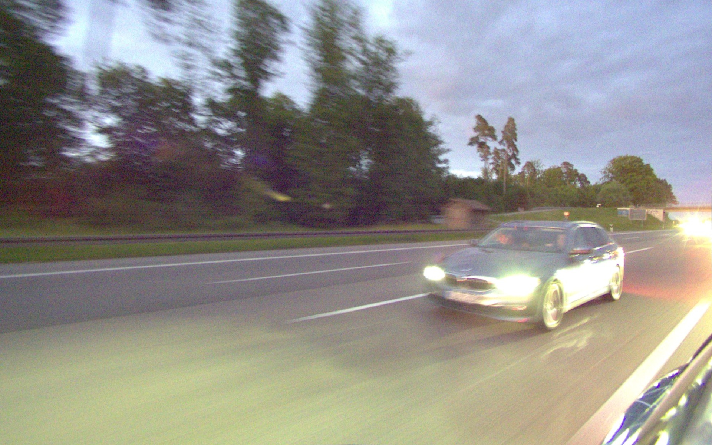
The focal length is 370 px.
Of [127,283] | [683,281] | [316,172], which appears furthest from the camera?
[316,172]

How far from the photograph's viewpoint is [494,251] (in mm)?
6029

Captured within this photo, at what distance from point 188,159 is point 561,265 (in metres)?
35.1

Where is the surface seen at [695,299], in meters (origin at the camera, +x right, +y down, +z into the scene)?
(6.53, 1.48, 6.98)

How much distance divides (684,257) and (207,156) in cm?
3703

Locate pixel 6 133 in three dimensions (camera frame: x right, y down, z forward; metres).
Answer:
(-32.78, -7.78, 34.96)

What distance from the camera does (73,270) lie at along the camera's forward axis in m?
9.91

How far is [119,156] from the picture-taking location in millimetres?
56146

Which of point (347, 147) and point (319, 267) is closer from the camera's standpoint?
point (319, 267)

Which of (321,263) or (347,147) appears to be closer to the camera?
(321,263)

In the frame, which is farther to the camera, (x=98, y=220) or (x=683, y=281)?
(x=98, y=220)

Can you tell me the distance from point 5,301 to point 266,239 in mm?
13010

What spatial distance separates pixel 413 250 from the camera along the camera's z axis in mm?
17186

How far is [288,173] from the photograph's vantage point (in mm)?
68752

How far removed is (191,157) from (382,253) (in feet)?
86.0

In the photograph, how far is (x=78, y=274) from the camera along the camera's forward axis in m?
9.37

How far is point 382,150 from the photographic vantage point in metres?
42.0

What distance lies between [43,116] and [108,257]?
40073mm

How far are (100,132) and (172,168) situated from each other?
35.8 ft

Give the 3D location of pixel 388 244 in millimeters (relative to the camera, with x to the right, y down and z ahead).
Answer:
(2117, 1419, 21054)

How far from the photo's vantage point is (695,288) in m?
8.21

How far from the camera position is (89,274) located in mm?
9344

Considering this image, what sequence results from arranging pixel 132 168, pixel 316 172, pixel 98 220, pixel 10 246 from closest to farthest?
1. pixel 10 246
2. pixel 98 220
3. pixel 316 172
4. pixel 132 168
